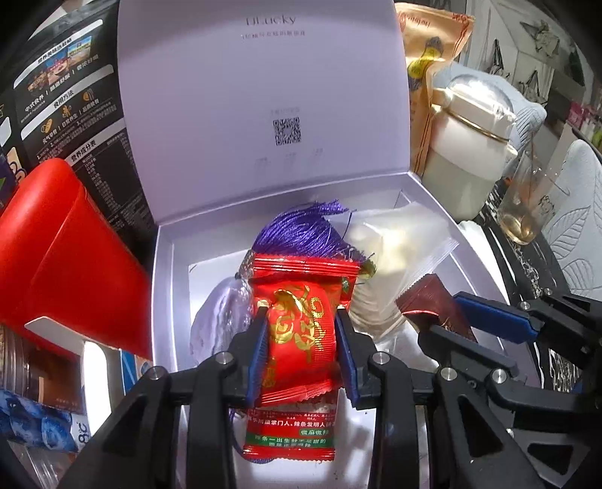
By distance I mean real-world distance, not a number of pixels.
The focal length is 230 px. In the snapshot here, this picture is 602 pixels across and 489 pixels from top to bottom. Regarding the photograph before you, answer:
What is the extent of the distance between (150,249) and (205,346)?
0.422 ft

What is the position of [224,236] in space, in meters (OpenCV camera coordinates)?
(-0.061, -0.015, 0.180)

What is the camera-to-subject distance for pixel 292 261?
0.123 metres

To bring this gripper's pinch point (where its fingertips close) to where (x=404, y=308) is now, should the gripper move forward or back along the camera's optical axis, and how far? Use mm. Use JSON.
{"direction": "back", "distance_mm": 30}

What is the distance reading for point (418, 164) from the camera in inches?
7.94

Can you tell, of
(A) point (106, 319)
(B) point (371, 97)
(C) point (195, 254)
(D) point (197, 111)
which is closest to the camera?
(A) point (106, 319)

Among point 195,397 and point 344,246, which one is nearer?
point 195,397

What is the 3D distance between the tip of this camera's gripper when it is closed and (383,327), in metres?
0.062

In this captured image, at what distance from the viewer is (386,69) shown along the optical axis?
0.131m

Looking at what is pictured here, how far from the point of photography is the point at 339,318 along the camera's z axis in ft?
0.339

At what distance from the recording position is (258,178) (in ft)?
0.520

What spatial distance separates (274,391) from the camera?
93mm

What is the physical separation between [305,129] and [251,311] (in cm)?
12.6

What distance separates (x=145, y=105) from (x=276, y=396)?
190 mm

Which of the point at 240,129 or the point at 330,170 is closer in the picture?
the point at 240,129

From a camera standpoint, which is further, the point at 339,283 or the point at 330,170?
the point at 330,170

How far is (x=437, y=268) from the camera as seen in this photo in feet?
0.594

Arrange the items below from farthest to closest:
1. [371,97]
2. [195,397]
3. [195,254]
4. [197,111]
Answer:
1. [195,254]
2. [371,97]
3. [197,111]
4. [195,397]

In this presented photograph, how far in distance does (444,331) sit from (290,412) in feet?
0.307

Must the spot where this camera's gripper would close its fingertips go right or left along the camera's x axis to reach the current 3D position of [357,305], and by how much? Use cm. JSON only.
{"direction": "right", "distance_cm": 3.9}

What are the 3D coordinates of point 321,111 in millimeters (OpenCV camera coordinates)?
(15, -103, 142)

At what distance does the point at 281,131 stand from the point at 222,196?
0.063m

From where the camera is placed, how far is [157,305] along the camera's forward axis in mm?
120

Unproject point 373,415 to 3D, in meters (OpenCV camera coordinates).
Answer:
(0.050, 0.110, 0.124)

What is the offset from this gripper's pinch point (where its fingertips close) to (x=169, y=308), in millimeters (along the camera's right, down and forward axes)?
(-87, 1, 5)

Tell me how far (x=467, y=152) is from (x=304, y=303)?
199 millimetres

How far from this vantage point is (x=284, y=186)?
0.550 feet
